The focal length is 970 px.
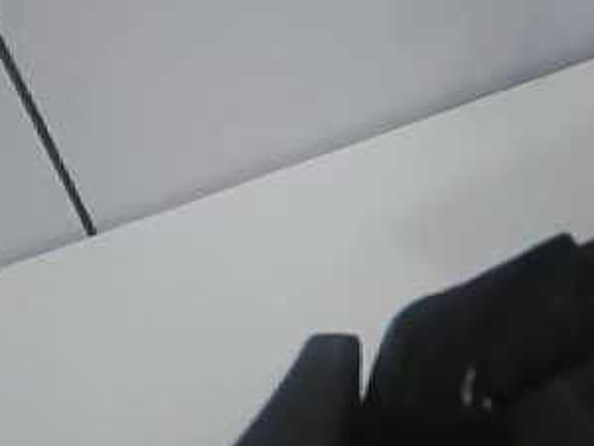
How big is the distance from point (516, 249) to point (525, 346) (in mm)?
256

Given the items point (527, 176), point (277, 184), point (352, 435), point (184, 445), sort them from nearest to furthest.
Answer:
point (352, 435) → point (184, 445) → point (527, 176) → point (277, 184)

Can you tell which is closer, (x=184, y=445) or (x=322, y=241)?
(x=184, y=445)

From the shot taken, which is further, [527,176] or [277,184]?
[277,184]

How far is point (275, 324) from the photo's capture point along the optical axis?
350 mm

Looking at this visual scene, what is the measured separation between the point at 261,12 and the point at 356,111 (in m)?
0.066

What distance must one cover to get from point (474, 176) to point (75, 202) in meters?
0.156

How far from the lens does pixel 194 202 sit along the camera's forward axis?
0.409 m

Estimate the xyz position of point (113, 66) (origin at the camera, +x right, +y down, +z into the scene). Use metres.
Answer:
(-0.066, -0.057, 0.360)

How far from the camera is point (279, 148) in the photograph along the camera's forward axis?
16.01 inches

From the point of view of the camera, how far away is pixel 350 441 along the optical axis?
0.097m

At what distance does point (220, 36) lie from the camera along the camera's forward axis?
0.365 m

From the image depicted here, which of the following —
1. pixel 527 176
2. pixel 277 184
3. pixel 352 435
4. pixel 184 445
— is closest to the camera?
pixel 352 435

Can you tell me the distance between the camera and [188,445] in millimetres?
322

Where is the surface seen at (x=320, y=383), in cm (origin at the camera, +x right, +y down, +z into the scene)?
(0.3, 1.6, 10.2)

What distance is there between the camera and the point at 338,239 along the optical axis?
1.224 feet

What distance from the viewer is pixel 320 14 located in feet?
1.217

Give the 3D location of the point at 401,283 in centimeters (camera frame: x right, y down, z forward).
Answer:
(3.7, 2.2, 34.9)

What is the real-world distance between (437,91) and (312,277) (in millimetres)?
106

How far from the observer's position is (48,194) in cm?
38.9

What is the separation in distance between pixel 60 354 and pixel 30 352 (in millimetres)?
12

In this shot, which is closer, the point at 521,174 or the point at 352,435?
the point at 352,435

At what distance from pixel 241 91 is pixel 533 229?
0.125 m
